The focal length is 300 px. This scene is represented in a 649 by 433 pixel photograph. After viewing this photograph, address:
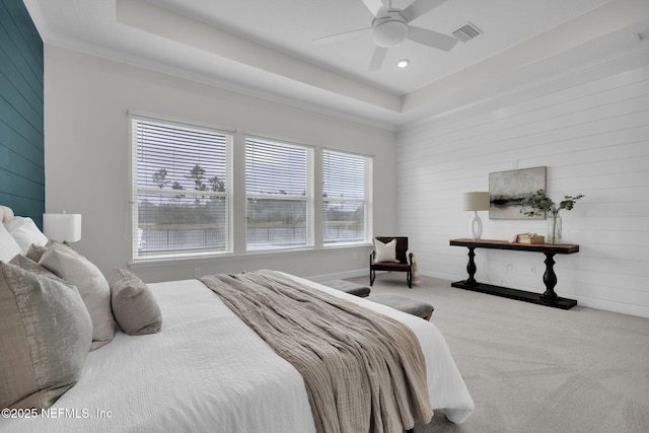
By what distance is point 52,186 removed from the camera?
3.12m

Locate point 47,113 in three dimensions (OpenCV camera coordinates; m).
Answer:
(-2.82, -1.05, 3.07)

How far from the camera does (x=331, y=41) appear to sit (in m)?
2.87

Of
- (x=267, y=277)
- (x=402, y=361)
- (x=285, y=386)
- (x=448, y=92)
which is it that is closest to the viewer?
(x=285, y=386)

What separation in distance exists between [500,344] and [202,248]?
3499mm

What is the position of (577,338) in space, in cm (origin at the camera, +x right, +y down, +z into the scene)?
(233, 112, 279)

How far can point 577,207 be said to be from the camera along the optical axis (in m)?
3.87

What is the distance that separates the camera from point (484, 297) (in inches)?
165

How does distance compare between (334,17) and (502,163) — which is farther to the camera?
(502,163)

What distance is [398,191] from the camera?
6223 mm

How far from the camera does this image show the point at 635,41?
323 cm

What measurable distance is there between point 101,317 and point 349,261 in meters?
4.38

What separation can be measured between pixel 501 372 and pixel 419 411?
1.28m

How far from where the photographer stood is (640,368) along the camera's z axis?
7.30 ft

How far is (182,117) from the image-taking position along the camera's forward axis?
3.78 meters

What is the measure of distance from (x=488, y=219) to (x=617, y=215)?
1.50 m

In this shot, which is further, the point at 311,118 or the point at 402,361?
the point at 311,118

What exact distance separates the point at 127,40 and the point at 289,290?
313cm

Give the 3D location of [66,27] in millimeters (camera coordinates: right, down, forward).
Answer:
(-2515, -1838, 2951)

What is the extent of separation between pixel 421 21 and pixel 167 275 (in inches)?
163

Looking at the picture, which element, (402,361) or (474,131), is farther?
(474,131)

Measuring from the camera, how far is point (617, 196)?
3564 mm

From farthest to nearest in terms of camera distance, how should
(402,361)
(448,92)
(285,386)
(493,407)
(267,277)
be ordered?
(448,92) > (267,277) > (493,407) > (402,361) > (285,386)
